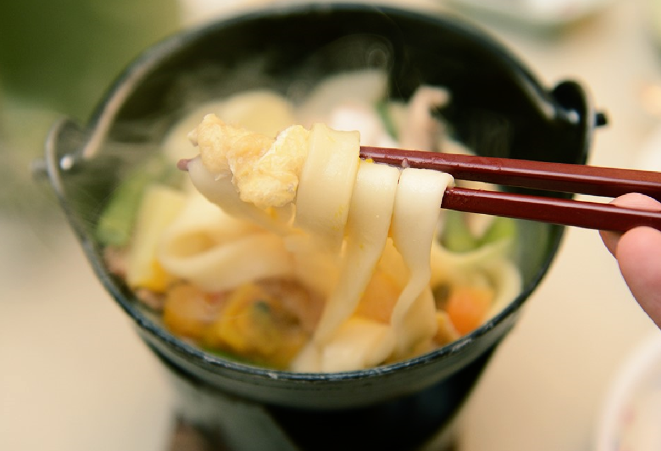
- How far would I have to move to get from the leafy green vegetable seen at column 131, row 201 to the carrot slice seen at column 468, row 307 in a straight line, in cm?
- Around 13.1 centimeters
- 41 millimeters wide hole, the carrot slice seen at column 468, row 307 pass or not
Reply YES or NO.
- YES
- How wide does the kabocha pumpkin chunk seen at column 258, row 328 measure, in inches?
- Around 1.2 inches
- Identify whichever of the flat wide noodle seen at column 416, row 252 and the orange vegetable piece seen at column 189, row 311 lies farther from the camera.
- The orange vegetable piece
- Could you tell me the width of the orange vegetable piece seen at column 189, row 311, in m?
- Around 0.019 meters
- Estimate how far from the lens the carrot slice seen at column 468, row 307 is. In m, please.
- Around 0.289 meters
